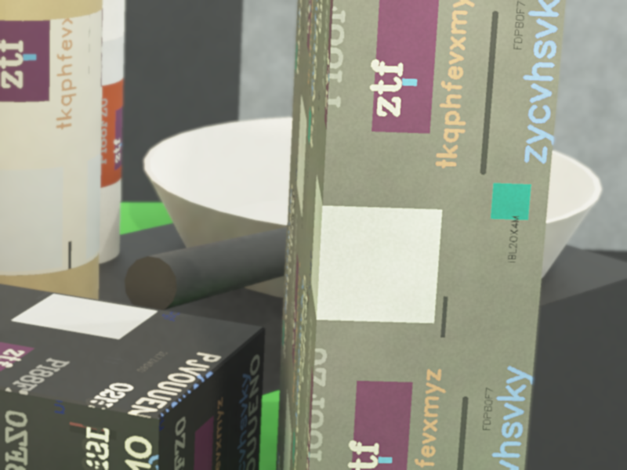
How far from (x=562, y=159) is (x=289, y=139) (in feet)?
0.530

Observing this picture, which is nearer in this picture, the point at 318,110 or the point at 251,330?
the point at 318,110

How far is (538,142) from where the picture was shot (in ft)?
1.513

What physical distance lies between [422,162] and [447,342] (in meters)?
0.049

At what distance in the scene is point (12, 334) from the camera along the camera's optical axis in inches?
25.00

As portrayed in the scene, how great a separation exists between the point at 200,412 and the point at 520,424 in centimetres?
15.3

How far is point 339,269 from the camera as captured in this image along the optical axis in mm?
468

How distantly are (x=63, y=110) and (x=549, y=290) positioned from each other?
285mm

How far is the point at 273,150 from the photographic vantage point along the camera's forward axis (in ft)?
3.453

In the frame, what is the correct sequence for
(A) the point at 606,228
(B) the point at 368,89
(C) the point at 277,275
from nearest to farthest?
(B) the point at 368,89, (C) the point at 277,275, (A) the point at 606,228

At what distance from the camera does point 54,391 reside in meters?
0.586

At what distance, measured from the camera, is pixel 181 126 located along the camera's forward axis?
2758mm

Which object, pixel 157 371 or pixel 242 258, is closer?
pixel 157 371

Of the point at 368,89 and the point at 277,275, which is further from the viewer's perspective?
the point at 277,275

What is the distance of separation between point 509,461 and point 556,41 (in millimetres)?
114

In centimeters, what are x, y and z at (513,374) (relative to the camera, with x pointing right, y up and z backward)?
(5.3, -3.7, -47.9)

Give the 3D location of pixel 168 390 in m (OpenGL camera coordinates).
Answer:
(-0.047, -0.051, -0.592)

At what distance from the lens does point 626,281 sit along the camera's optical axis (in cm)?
402.4

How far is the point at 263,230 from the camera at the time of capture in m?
0.861

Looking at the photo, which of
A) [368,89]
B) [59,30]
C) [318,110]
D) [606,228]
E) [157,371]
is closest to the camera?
[368,89]

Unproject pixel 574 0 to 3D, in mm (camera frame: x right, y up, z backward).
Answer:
(587, 527, -4078)

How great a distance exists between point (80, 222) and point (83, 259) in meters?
0.018

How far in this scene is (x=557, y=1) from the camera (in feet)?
1.479
